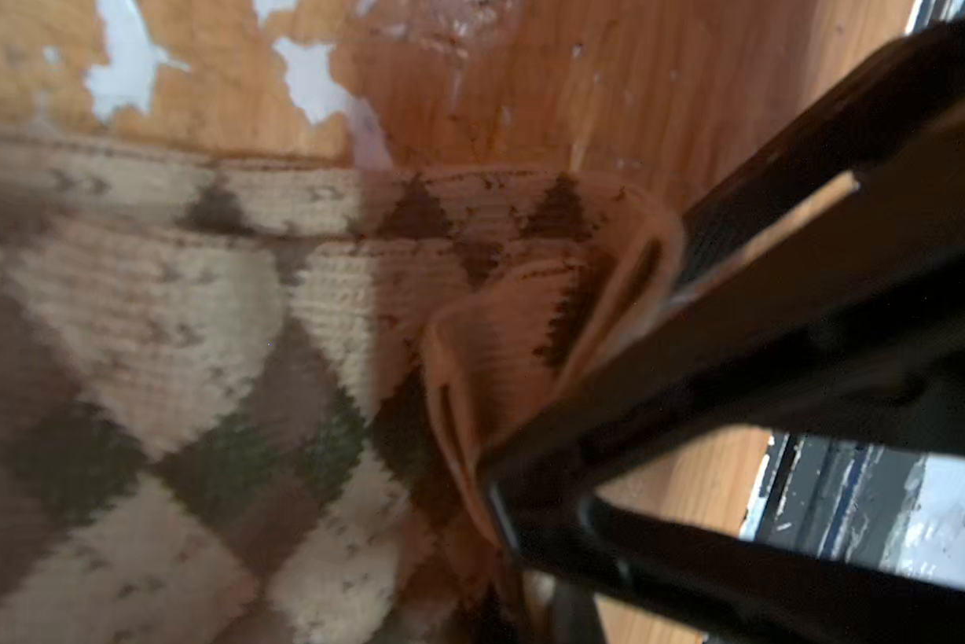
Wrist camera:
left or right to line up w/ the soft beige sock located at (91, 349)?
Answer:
left
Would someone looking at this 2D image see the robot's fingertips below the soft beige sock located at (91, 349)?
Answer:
yes
